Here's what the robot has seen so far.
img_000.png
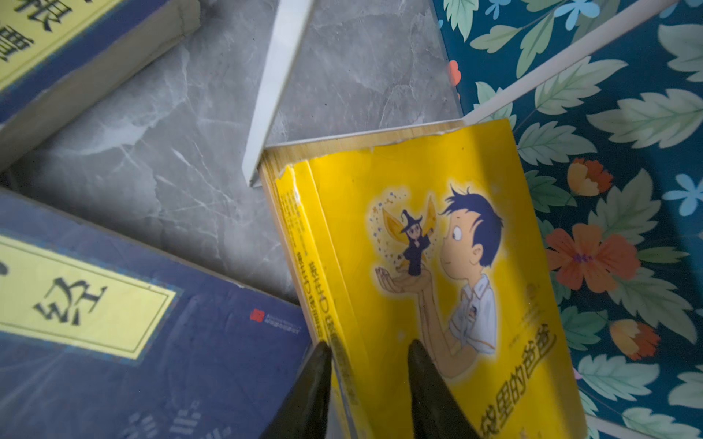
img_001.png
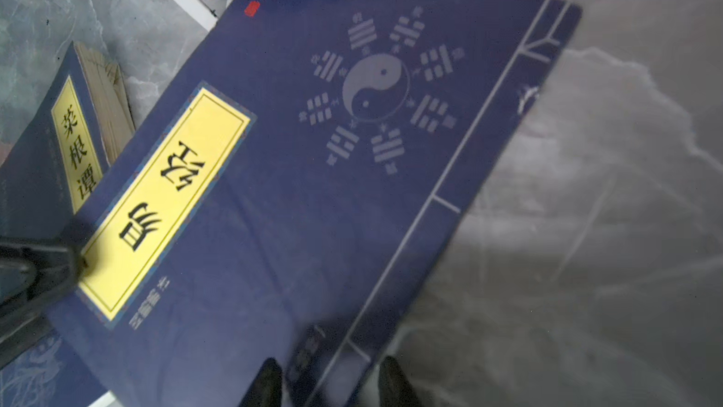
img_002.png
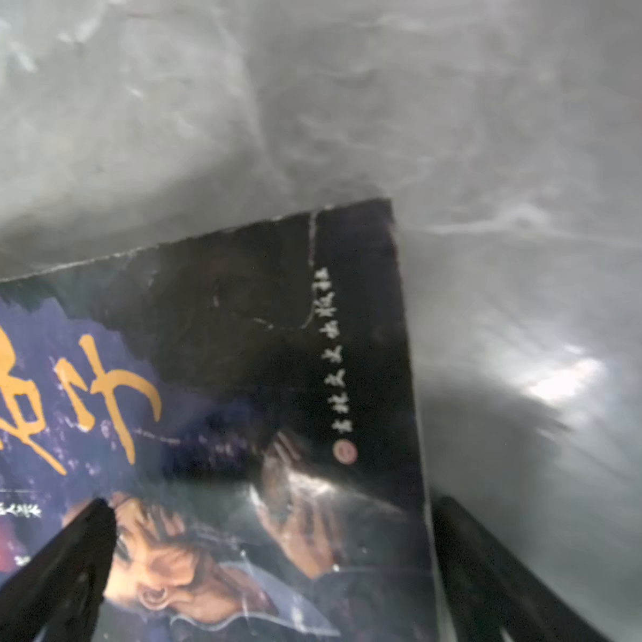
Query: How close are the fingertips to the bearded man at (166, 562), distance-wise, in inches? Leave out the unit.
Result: 1.4
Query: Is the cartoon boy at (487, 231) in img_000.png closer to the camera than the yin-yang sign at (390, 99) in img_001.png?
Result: no
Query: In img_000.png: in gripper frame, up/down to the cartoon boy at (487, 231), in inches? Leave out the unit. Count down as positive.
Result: -0.5
